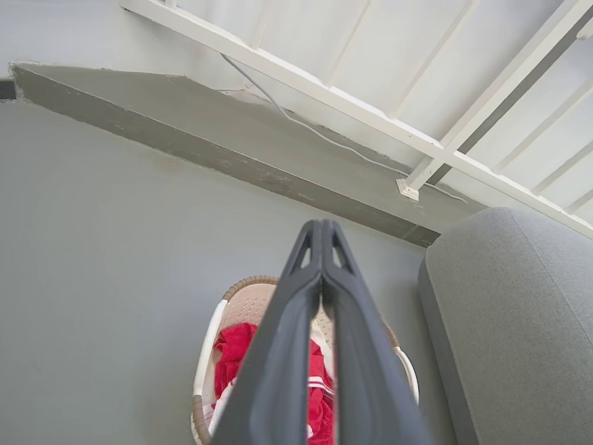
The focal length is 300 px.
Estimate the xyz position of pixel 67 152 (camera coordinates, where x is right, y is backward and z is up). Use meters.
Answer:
(-0.455, -0.599, 0.140)

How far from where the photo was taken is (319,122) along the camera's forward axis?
1.025 metres

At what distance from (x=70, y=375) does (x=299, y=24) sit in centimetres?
92.7

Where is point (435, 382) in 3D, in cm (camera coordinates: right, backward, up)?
(28.5, -60.9, -32.9)

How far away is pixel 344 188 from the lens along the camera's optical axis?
813 mm

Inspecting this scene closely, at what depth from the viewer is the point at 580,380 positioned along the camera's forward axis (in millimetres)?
366

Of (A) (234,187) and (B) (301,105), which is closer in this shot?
(A) (234,187)

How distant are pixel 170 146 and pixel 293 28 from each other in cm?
49.4

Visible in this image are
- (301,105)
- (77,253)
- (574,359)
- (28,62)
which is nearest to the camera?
(574,359)

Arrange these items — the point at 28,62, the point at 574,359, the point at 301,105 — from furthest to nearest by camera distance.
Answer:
1. the point at 301,105
2. the point at 28,62
3. the point at 574,359

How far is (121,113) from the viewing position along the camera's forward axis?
646 millimetres

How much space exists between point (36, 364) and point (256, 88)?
0.818 metres

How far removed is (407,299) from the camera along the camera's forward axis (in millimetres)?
740

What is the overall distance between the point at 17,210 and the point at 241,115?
20.87 inches

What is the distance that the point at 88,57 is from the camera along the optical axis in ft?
2.136

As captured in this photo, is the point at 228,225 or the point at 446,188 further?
the point at 446,188

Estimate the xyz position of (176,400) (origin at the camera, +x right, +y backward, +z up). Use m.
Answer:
(-0.163, -0.417, -0.243)

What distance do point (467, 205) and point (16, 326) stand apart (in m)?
1.282

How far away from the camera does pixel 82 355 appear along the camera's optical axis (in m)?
0.406

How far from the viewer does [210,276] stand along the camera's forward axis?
0.559 metres

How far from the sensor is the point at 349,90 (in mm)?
934

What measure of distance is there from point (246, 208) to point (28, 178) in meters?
0.400

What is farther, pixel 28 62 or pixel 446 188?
pixel 446 188
